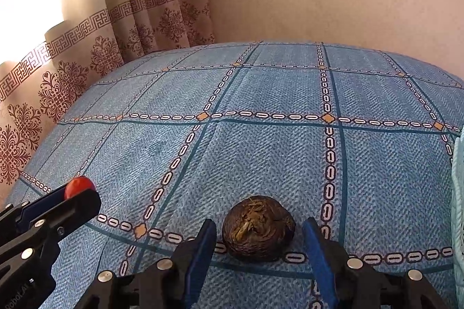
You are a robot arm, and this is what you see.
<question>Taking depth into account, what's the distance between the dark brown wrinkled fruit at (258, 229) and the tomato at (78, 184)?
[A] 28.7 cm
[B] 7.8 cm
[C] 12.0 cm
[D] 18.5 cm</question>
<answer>[C]</answer>
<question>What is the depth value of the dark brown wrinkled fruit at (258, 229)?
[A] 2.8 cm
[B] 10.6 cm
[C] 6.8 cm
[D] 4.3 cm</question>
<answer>[B]</answer>
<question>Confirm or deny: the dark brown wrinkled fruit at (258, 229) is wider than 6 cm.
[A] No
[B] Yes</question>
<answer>[A]</answer>
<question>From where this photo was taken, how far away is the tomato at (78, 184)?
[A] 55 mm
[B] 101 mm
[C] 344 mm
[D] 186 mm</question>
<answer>[B]</answer>
